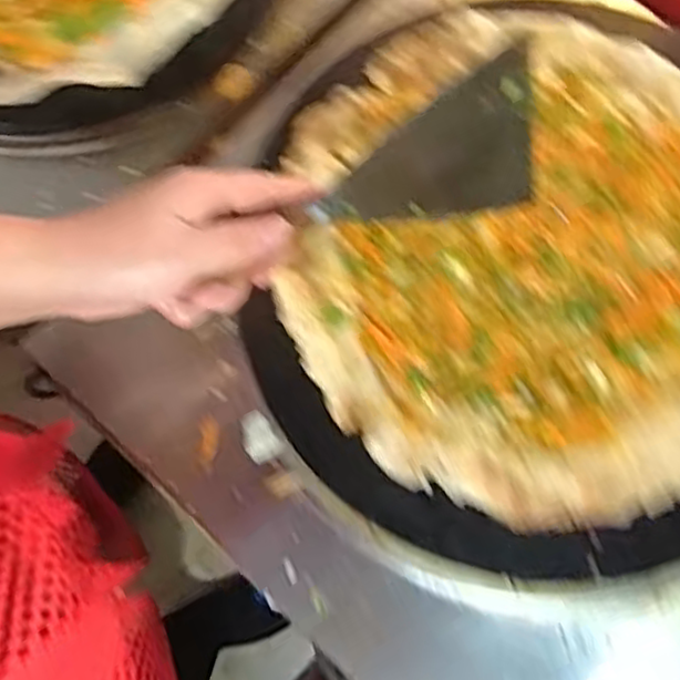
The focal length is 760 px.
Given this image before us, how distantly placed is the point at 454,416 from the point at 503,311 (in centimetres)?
7.3

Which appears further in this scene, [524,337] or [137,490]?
[137,490]

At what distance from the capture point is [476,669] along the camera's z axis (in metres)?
0.477

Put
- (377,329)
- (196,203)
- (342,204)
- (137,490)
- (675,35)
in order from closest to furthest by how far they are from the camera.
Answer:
(196,203) < (342,204) < (377,329) < (675,35) < (137,490)

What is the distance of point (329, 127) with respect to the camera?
0.500 m

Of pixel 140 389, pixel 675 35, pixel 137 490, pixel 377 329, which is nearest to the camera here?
pixel 377 329

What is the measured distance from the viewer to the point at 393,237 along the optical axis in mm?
483

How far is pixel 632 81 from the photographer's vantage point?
0.506 meters

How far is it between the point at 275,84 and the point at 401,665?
1.300 ft

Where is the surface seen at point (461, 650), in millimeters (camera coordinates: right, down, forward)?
(72, 183, 482)

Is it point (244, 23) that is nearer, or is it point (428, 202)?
point (428, 202)

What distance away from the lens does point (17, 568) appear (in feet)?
1.055

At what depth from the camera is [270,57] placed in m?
0.558

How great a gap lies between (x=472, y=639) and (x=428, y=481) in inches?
4.15

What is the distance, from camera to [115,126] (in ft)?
1.804

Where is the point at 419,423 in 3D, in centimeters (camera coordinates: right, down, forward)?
(4.7, 4.8, 46.5)

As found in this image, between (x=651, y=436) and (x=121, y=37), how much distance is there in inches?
17.43

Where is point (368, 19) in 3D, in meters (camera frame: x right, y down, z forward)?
(0.021, -0.238, 0.539)

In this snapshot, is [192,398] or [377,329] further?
[192,398]

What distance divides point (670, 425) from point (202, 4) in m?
0.425

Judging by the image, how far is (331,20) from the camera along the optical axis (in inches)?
22.02

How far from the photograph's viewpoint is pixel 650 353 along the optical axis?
471mm

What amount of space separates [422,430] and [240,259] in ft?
0.546
